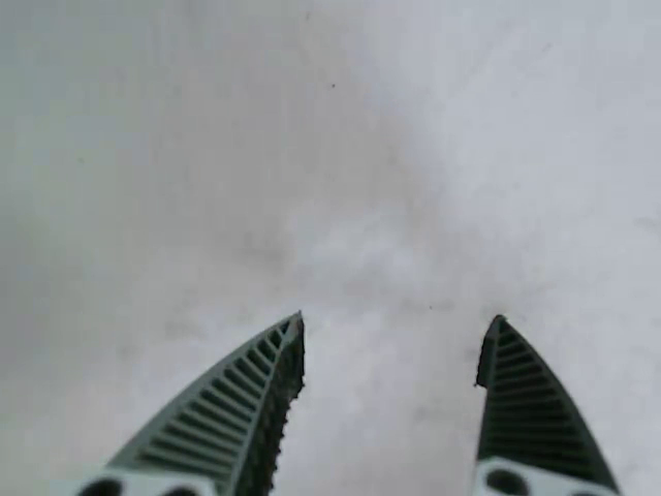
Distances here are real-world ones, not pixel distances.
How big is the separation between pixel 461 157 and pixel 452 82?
22 millimetres

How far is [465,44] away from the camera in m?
0.14

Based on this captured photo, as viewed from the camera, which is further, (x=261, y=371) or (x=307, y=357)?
(x=307, y=357)

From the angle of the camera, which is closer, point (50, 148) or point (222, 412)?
point (222, 412)

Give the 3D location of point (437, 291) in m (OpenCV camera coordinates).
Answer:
(0.034, 0.013, 0.146)

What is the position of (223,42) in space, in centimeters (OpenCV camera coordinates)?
(-2.9, -5.6, 12.7)

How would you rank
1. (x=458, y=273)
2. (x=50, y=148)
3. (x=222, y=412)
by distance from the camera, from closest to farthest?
(x=222, y=412) < (x=50, y=148) < (x=458, y=273)

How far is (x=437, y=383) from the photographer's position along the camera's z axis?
0.496 ft

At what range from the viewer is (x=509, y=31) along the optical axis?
0.14m

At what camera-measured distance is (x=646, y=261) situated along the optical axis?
0.15 m

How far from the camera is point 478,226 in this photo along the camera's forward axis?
0.473 feet

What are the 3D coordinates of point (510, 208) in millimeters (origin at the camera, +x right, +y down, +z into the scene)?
(56, -13, 145)

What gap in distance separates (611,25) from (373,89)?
75 mm

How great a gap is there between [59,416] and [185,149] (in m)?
0.09

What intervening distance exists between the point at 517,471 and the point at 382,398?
0.254 ft

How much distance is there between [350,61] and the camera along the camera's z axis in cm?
13.2

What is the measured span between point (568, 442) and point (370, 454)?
8.3 centimetres

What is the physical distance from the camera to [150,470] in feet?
0.26

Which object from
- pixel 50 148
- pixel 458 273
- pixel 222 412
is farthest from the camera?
pixel 458 273

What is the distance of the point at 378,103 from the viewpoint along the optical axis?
0.14 metres

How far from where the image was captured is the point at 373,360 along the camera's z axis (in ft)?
0.48

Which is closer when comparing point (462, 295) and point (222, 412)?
point (222, 412)

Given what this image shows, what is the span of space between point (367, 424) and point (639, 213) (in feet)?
0.36
